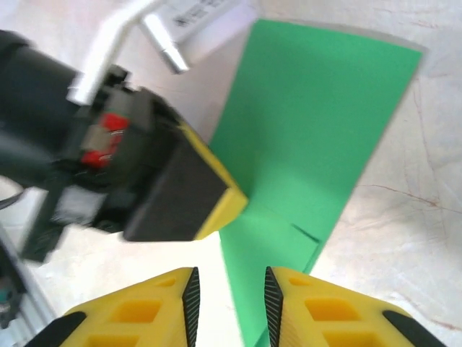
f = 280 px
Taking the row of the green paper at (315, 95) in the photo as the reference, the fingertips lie below it.
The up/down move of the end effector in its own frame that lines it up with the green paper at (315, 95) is 0.043 m up.
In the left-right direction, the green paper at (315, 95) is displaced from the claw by 0.046 m right.
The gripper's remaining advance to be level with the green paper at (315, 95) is 0.091 m.
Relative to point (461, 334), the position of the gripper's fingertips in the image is higher.
